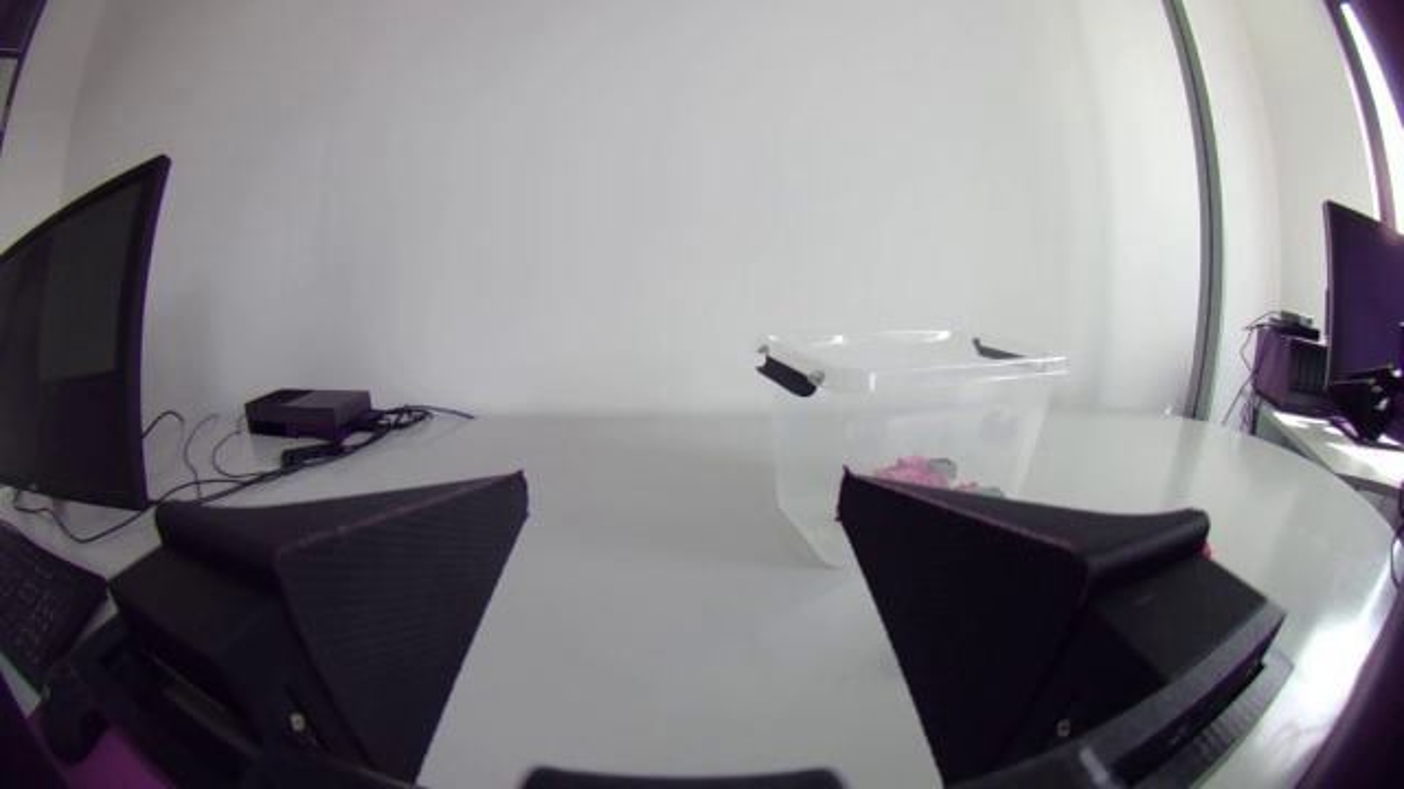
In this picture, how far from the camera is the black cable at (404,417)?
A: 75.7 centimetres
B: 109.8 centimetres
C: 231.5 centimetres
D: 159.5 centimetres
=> A
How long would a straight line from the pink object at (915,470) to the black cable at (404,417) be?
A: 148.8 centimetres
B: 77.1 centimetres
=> B
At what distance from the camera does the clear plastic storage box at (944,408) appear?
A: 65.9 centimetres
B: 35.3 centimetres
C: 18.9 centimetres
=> B
